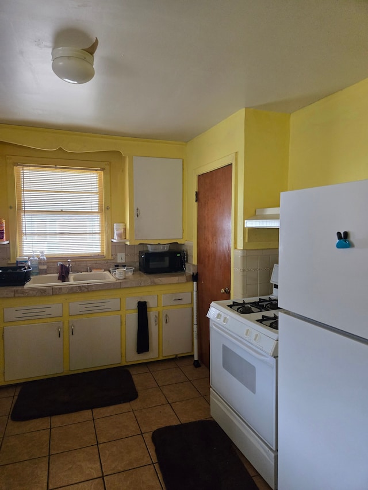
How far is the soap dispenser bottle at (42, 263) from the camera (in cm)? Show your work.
Endpoints: (42, 251), (43, 274)
Physical size ≈ 24.9 cm
Size in the image = sqrt((43 - 42)^2 + (274 - 251)^2) = 23 px
Focal length ≈ 320 px
Depth = focal length * physical size / size in the image = 320 * 24.9 / 23 = 346.4 cm
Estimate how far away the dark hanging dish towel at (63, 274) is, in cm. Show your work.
Endpoints: (64, 264), (62, 282)
Physical size ≈ 18.8 cm
Size in the image = sqrt((64 - 62)^2 + (282 - 264)^2) = 18 px
Depth = focal length * physical size / size in the image = 320 * 18.8 / 18 = 334.2 cm
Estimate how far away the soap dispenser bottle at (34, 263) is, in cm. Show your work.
Endpoints: (33, 251), (34, 275)
Physical size ≈ 24.8 cm
Size in the image = sqrt((34 - 33)^2 + (275 - 251)^2) = 24 px
Depth = focal length * physical size / size in the image = 320 * 24.8 / 24 = 330.7 cm
